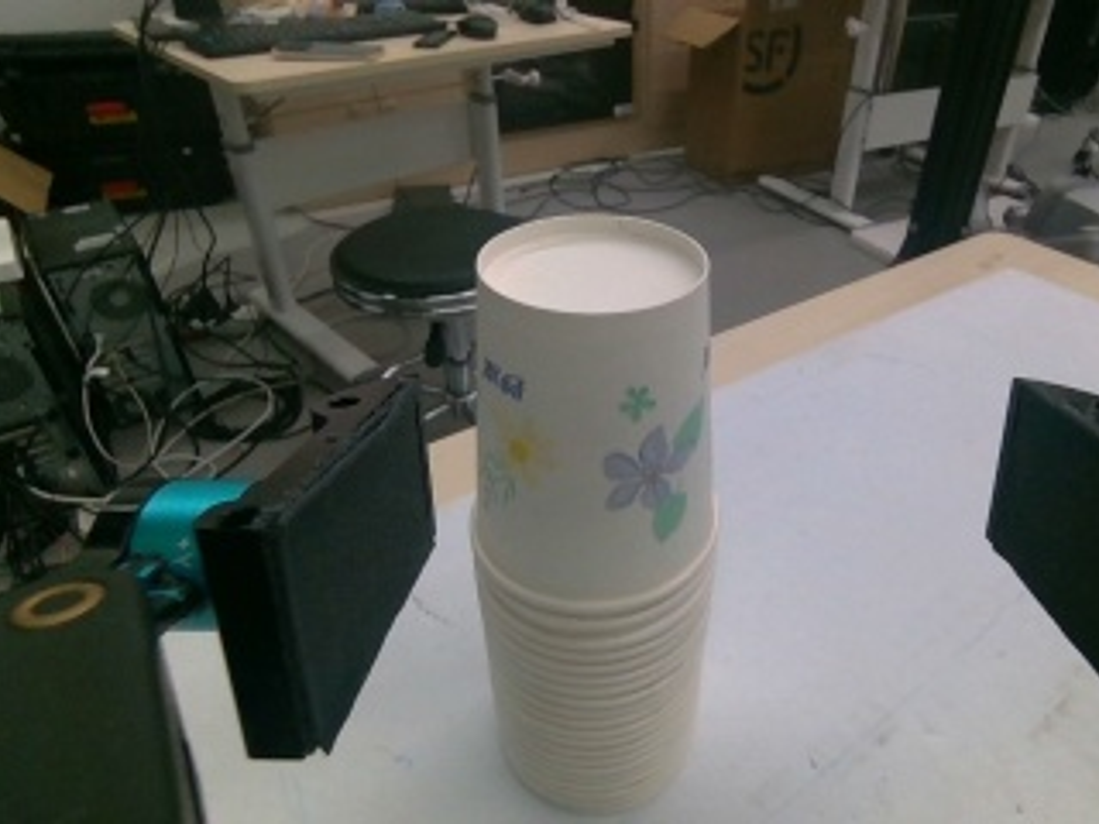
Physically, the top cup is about ninety-six millimetres in length.
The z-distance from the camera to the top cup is one hundred seventy-six millimetres.
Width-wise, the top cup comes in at fifty-four millimetres.
